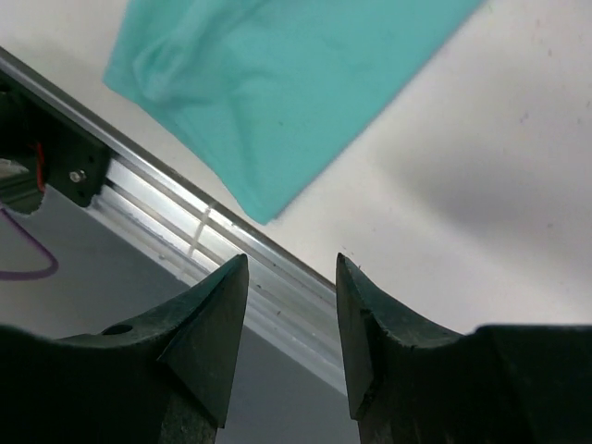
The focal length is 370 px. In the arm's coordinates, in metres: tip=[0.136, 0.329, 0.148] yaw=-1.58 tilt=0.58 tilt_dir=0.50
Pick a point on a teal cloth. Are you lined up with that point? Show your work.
Teal cloth: at (265, 85)
Going straight down, the gripper lands at: (353, 181)
Offset right in the picture ≈ -0.066 m
Offset up in the picture ≈ 0.066 m
Picture right, in the arm's axes = (cos(yaw), sin(yaw)) = (cos(-1.58), sin(-1.58)) = (-0.009, -1.000)
Picture up, in the arm's axes = (-sin(yaw), cos(yaw)) = (1.000, -0.009)
Move = offset right · picture right + offset up · picture up = -0.066 · (-0.009, -1.000) + 0.066 · (1.000, -0.009) = (0.067, 0.065) m
Target = tip + move = (0.136, 0.329) + (0.067, 0.065) = (0.203, 0.394) m
Distance to move = √(0.067² + 0.065²) = 0.093 m
Lined up (within 0.02 m)? 0.093 ≥ 0.02, so no
